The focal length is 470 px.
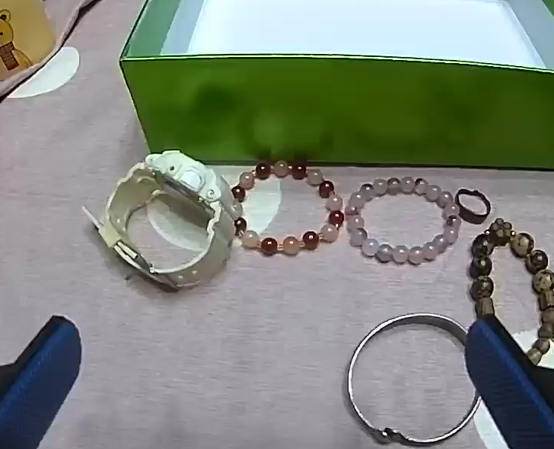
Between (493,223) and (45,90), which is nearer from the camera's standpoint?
(493,223)

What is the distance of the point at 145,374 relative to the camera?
0.20m

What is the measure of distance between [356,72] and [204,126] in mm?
83

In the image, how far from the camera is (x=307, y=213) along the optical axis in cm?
24.2

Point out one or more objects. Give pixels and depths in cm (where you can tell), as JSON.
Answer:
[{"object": "brown bead bracelet", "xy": [514, 279]}, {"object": "empty green box", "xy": [377, 113], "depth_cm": 22.1}, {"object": "dark ring", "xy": [473, 205]}, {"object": "red-pink bead bracelet", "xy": [288, 205]}, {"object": "silver bangle", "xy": [410, 377]}, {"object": "lilac bead bracelet", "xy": [402, 220]}]

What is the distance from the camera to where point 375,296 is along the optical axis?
0.21m

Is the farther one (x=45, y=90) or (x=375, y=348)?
(x=45, y=90)

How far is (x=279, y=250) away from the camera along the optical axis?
0.23m

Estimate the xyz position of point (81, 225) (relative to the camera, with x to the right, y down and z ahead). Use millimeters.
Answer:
(-107, 2, 241)

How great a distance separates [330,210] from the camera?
0.792ft

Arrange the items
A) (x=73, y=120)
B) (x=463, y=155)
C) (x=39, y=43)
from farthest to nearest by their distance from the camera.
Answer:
(x=39, y=43)
(x=73, y=120)
(x=463, y=155)

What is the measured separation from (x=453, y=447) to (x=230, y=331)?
113mm

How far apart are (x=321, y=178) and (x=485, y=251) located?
0.10 meters

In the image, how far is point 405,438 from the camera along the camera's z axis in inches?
6.95

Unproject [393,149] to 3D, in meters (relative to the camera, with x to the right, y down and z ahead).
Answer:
(0.063, -0.040, 0.243)

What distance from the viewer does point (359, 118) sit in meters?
0.23

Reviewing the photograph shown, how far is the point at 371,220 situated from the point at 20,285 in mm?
189

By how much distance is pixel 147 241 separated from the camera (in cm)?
23.6
